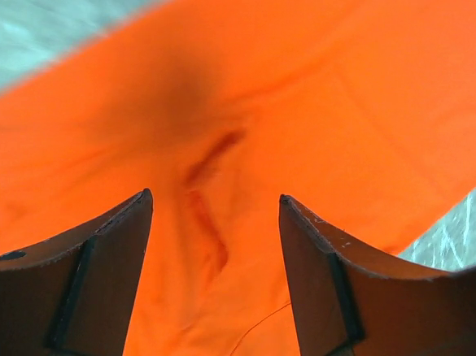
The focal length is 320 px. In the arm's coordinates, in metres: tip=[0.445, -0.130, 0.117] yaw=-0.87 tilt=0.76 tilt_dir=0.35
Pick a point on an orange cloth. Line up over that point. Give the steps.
Orange cloth: pixel (325, 85)
Spot straight below the gripper: (179, 163)
Gap right in the image ≈ 0.126 m
Gap up in the image ≈ 0.062 m
Image right, in the arm's axes = (cos(yaw), sin(yaw)) = (cos(-0.87), sin(-0.87)) = (0.645, -0.764)
Image up, in the arm's axes = (-sin(yaw), cos(yaw)) = (0.764, 0.645)
Move = gap right × image right + gap up × image up = 0.126 × (0.645, -0.764) + 0.062 × (0.764, 0.645) = (0.129, -0.056) m
New position = tip + move = (0.445, -0.130) + (0.129, -0.056) = (0.574, -0.186) m
Length of the move = √(0.129² + (-0.056)²) = 0.141 m
Lined up before the move (within 0.02 m)? 0.141 ≥ 0.02, so no
